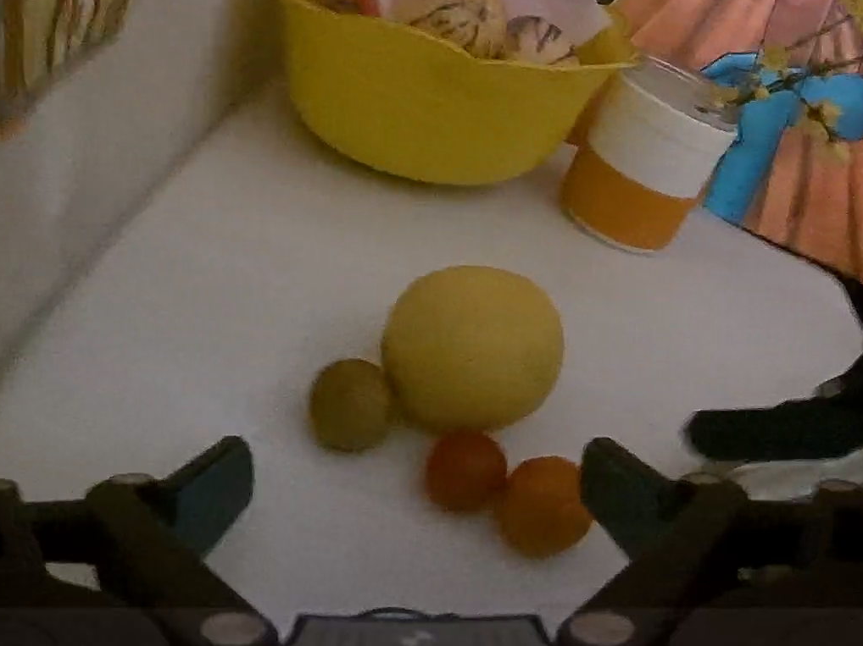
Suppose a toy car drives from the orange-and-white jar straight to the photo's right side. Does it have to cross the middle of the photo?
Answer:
No
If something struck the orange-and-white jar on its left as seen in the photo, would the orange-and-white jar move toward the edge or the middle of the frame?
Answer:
The edge
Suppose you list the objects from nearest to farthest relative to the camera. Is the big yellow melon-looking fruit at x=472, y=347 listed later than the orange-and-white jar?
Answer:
No
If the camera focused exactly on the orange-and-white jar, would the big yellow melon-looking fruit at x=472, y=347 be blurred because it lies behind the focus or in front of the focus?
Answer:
In front of the focus
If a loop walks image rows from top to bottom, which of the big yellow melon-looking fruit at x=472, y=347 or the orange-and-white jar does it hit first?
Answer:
The orange-and-white jar
